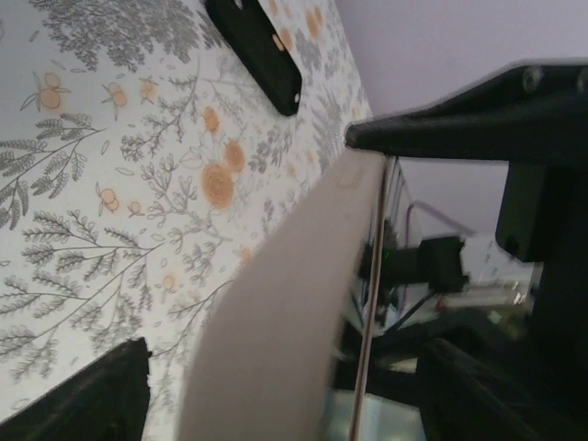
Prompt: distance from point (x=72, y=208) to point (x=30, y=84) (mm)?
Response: approximately 67 millimetres

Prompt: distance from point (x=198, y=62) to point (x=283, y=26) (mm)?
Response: approximately 198 millimetres

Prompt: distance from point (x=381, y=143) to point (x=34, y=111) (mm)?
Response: approximately 187 millimetres

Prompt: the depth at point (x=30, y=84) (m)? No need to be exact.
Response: approximately 0.20 metres

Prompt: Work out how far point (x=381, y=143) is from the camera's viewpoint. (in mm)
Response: approximately 104 millimetres

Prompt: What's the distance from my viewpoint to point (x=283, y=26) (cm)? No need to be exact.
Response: approximately 48 centimetres

